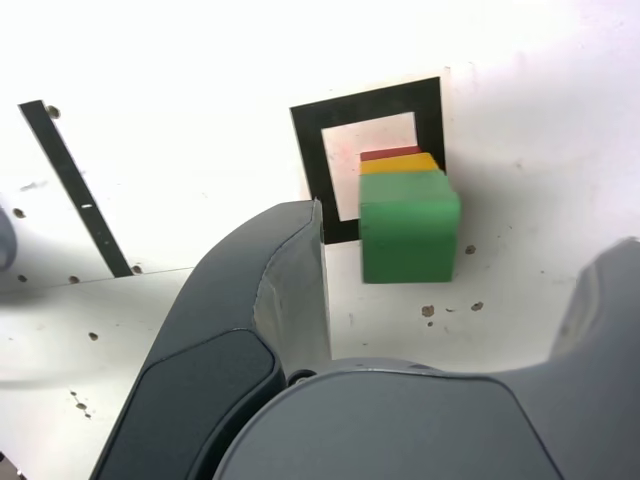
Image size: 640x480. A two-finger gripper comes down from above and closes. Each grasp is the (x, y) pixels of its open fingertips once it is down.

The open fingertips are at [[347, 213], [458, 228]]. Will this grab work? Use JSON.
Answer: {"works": true}

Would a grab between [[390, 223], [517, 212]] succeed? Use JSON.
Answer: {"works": false, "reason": "finger_hits_object"}

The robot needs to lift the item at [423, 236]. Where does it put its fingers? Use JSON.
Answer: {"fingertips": [[341, 223], [464, 219]]}

